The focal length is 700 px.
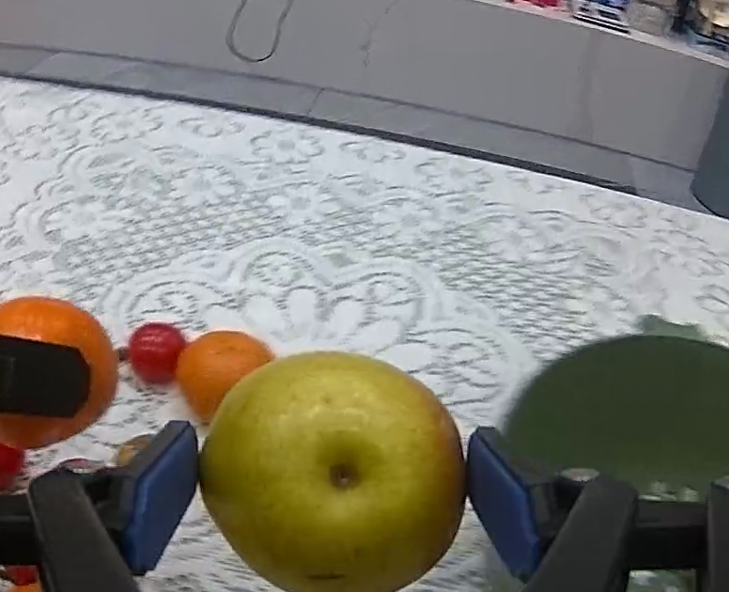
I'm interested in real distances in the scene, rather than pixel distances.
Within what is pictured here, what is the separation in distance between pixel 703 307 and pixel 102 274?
1.349 feet

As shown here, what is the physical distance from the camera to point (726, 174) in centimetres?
152.6

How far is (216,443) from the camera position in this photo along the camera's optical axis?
0.14 m

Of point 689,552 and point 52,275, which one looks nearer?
point 689,552

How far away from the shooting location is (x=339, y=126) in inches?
63.77

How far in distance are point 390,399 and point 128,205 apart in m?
0.39

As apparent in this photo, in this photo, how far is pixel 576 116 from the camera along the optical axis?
1.71 metres

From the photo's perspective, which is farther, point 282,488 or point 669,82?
point 669,82

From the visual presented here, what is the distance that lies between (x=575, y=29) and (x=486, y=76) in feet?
0.85

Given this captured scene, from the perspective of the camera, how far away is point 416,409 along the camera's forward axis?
5.37 inches

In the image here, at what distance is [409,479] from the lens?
0.13 m

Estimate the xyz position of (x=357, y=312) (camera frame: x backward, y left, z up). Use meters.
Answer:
(-0.416, 0.004, -0.010)

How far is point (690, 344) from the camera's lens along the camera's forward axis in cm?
29.6

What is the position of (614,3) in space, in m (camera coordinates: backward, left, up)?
(-1.717, -0.689, 0.789)

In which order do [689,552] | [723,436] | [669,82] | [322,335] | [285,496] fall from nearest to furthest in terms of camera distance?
1. [689,552]
2. [285,496]
3. [723,436]
4. [322,335]
5. [669,82]

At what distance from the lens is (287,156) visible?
1.843 ft

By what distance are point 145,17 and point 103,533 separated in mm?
1899

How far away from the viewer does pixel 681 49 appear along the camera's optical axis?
5.191ft

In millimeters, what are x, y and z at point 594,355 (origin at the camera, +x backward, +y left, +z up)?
(-286, -97, -25)

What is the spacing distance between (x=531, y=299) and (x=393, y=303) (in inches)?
3.70

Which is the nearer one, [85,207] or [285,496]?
[285,496]

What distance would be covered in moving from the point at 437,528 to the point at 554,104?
1720mm

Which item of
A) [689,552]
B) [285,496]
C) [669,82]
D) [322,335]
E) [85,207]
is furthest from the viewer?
[669,82]
